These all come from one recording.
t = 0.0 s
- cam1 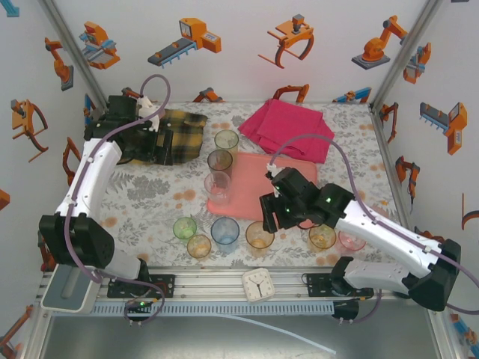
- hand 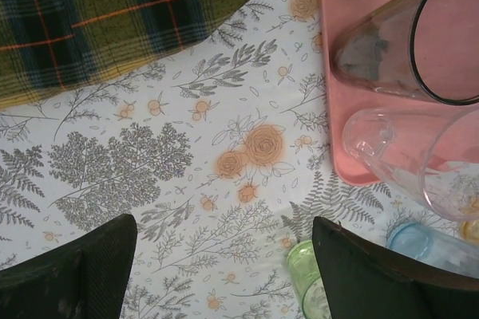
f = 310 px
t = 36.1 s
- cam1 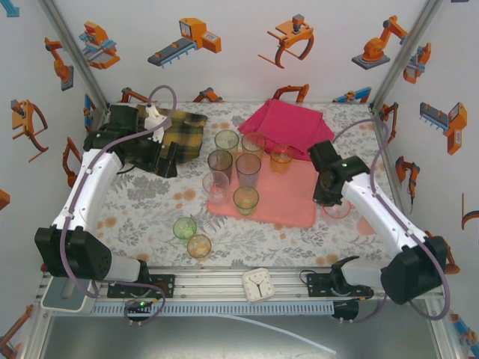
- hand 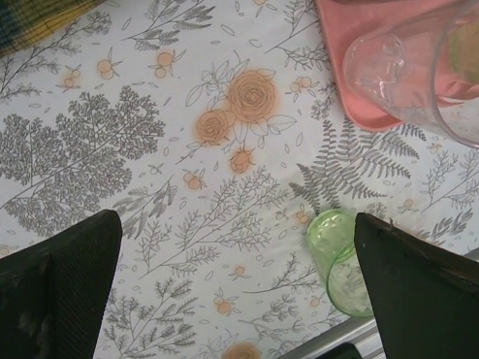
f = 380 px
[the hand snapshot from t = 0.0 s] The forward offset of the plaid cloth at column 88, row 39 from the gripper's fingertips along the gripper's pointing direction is 17.8 centimeters.
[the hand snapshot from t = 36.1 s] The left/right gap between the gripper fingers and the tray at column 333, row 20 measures 7.9 centimeters to the right.
